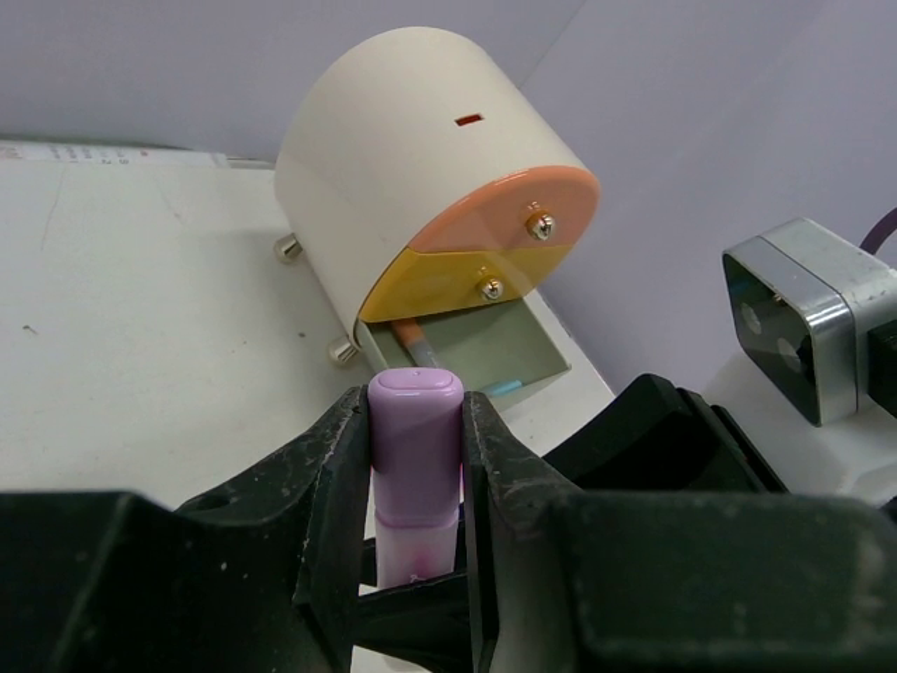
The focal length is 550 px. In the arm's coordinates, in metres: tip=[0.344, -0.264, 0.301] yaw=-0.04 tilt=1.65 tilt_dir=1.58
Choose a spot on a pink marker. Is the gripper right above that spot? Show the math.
Pink marker: at (415, 403)
Spot straight below the gripper: (418, 403)
Gap right in the picture ≈ -0.008 m
Gap up in the picture ≈ -0.011 m
Picture right, in the arm's axes = (cos(yaw), sin(yaw)) = (cos(-0.04), sin(-0.04)) = (0.999, -0.040)
Picture up, in the arm's axes = (-sin(yaw), cos(yaw)) = (0.040, 0.999)
Move = gap right × picture right + gap up × picture up = -0.008 × (0.999, -0.040) + (-0.011) × (0.040, 0.999) = (-0.008, -0.011) m
Target = tip + move = (0.344, -0.264) + (-0.008, -0.011) = (0.336, -0.275) m
Length of the move = √((-0.008)² + (-0.011)²) = 0.014 m
Lined up (within 0.02 m)? 0.014 < 0.02, so yes
